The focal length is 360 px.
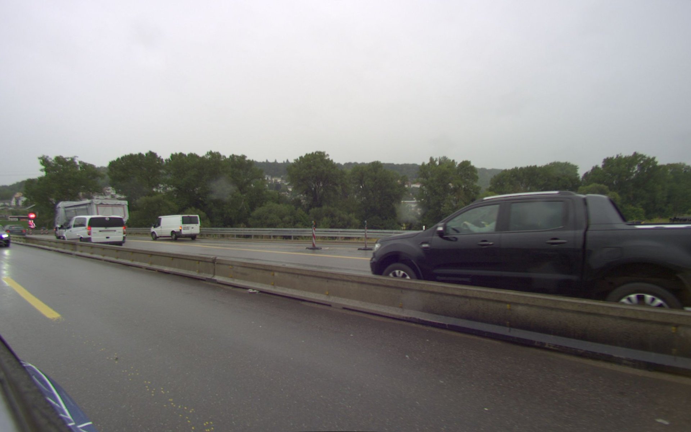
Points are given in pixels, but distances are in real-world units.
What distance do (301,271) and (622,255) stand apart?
26.0ft

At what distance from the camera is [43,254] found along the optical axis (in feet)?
60.7

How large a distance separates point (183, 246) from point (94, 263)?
10172mm

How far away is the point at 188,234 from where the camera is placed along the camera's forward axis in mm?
28415

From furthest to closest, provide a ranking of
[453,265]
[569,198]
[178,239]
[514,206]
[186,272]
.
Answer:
[178,239] > [186,272] > [453,265] > [514,206] > [569,198]

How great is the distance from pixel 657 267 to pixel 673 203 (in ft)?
2.35

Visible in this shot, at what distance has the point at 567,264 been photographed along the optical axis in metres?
4.46

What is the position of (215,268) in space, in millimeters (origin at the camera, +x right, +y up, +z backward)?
(-2981, -1238, -8575)

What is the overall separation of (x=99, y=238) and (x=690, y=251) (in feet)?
70.3

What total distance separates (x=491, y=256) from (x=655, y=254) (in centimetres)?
177

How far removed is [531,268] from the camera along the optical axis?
4.77m

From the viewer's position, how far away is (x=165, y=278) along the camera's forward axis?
10.0m

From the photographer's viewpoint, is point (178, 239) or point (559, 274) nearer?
point (559, 274)

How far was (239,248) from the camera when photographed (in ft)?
73.3

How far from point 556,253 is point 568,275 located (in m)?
0.30

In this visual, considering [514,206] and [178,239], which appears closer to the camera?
[514,206]

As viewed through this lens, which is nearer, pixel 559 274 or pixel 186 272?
pixel 559 274

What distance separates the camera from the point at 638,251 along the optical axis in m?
4.09

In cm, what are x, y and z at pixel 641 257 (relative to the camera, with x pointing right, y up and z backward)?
(341, -47, -406)

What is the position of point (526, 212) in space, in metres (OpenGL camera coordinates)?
(2.54, 0.03, -4.88)

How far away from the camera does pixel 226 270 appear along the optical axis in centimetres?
829

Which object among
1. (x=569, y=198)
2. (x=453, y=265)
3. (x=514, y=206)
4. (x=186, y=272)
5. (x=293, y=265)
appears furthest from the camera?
(x=293, y=265)

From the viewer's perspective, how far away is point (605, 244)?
13.8ft
